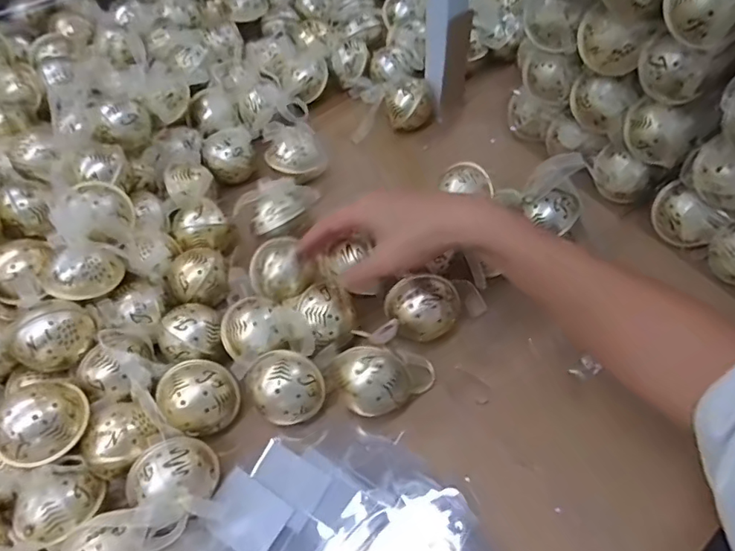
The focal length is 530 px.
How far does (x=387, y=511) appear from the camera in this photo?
38.4 cm

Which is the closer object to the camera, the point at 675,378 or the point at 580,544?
the point at 675,378

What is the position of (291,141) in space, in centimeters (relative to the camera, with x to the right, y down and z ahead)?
(-7.6, -13.4, 53.5)

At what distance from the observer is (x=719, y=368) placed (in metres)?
0.314

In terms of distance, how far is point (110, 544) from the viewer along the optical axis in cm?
34.0

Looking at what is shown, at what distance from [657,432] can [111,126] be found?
1.730 feet

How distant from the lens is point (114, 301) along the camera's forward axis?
441mm

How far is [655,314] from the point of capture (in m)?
0.331

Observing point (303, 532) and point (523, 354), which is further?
point (523, 354)

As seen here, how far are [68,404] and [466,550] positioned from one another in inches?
11.70

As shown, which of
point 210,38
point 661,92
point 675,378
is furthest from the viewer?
point 210,38

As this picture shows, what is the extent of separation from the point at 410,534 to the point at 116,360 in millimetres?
257

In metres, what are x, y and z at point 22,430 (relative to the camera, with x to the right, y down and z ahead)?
(-0.229, 0.103, 0.354)

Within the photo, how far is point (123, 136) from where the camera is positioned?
51.9 cm

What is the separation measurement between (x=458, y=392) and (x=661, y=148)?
0.267 metres

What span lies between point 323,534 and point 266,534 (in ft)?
0.131

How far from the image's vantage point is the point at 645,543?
357 millimetres

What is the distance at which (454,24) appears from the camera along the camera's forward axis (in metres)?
0.522

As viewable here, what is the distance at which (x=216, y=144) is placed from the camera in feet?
1.799

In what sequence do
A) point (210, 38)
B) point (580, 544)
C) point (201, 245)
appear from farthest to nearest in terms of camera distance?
1. point (210, 38)
2. point (201, 245)
3. point (580, 544)

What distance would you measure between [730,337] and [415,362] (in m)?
0.220

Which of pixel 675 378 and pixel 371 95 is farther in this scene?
pixel 371 95

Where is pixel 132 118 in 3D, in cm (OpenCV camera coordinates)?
(-23.0, -15.4, 52.3)
